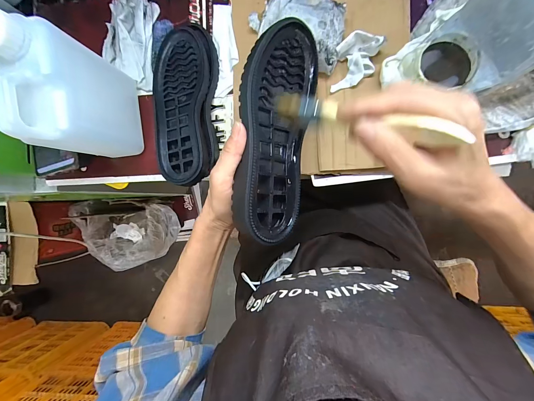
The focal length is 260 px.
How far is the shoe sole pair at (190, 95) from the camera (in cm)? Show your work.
Endpoints: (186, 23), (185, 186)
Real span ≈ 24.6 cm
Span in the image = √((186 − 185)² + (186 − 23)²) = 163 px
Depth = focal length × real span / span in the image = 260 × 24.6 / 163 = 39.2 cm
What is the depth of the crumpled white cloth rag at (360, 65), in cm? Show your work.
Endpoints: (360, 30), (345, 89)
Real span ≈ 8.1 cm
Span in the image = √((360 − 345)² + (89 − 30)²) = 61 px
Depth = focal length × real span / span in the image = 260 × 8.1 / 61 = 34.5 cm
